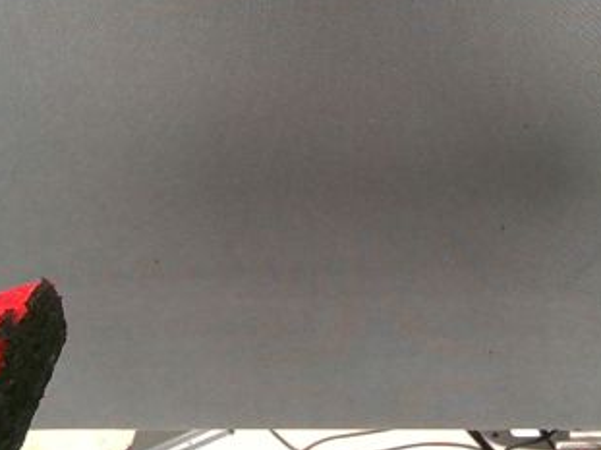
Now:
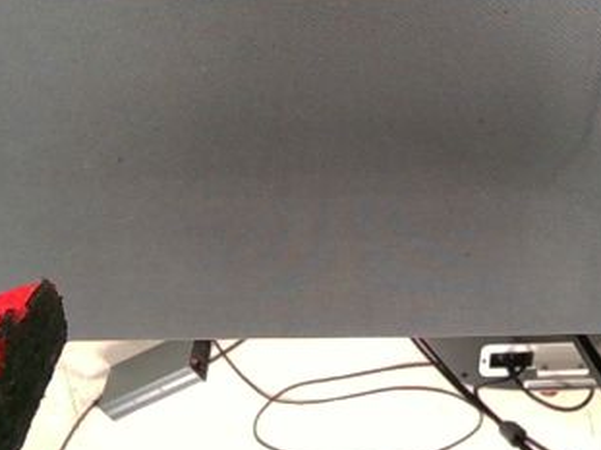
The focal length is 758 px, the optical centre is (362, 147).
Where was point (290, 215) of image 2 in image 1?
[319, 314]
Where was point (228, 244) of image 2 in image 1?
[259, 340]
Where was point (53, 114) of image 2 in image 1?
[95, 220]
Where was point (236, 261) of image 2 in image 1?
[267, 356]
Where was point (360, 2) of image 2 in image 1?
[386, 120]
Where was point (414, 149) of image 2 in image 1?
[438, 253]
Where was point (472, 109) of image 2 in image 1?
[494, 216]
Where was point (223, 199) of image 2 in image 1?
[254, 299]
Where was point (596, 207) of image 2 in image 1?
out of view
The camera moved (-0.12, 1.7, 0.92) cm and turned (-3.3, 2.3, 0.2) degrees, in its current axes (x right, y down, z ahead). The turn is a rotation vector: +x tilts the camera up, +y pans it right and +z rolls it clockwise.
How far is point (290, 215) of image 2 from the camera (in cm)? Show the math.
In image 1: (319, 314)
Lens distortion: small
Corrected for the turn = (319, 314) rotated by (3.3, -2.3, -0.2) degrees = (290, 269)
Shift in y = 269 - 215 = 54 px
Pixels from centre = 269 - 147 = 122 px
Depth = (focal length * move down - pixels from centre * move ahead) / shift = (758 * 1.7 - 122 * 0.92) / 54 = (1288.6 - 112.24) / 54 = 1176.36 / 54 = 21.8 cm
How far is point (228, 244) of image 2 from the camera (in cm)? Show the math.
In image 1: (259, 340)
Lens distortion: small
Corrected for the turn = (259, 340) rotated by (3.3, -2.3, -0.2) degrees = (230, 296)
Shift in y = 296 - 244 = 52 px
Pixels from centre = 296 - 147 = 149 px
Depth = (focal length * move down - pixels from centre * move ahead) / shift = (758 * 1.7 - 149 * 0.92) / 52 = (1288.6 - 137.08) / 52 = 1151.52 / 52 = 22.1 cm
